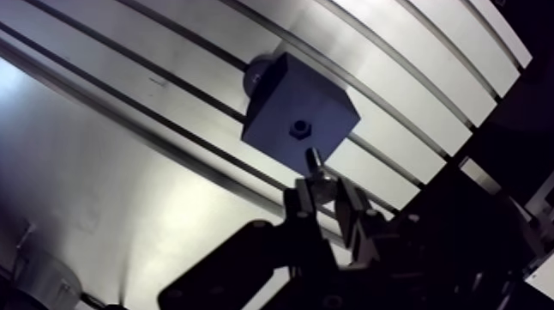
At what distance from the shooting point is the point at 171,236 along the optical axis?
422 millimetres

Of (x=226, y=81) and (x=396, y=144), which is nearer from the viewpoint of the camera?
(x=226, y=81)

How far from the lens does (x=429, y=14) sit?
0.286m

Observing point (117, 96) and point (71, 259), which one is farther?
point (71, 259)

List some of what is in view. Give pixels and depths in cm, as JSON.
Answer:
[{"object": "blue block", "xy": [301, 101], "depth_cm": 26.6}]

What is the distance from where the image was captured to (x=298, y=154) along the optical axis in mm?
290

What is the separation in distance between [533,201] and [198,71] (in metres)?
2.180

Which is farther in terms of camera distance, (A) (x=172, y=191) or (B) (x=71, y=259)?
(B) (x=71, y=259)

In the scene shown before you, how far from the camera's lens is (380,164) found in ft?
1.238

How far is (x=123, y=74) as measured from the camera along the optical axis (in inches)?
12.66

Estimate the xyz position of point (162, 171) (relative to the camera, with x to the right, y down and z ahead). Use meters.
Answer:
(-0.134, 0.019, 0.369)

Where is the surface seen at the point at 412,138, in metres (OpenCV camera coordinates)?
(0.158, -0.019, 0.359)

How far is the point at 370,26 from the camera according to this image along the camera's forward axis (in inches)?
11.68

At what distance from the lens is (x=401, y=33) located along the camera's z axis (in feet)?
0.980

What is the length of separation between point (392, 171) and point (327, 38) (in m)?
0.178

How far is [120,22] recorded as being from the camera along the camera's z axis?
29.2 cm

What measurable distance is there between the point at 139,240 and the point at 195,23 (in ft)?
0.999

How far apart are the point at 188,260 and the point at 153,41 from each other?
0.994 ft
